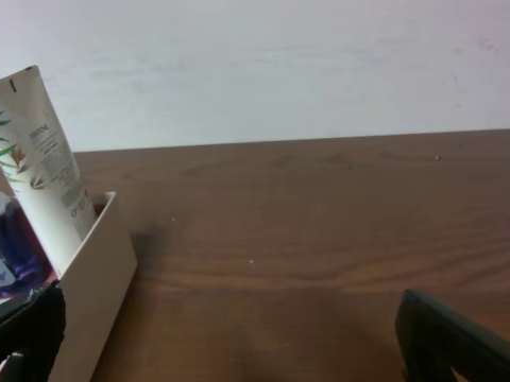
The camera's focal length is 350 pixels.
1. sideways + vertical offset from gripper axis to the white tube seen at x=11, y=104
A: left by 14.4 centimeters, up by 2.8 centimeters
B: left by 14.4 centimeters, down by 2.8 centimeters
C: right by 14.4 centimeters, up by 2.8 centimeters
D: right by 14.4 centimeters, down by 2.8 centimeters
A
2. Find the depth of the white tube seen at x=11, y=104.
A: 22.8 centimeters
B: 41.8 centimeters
A
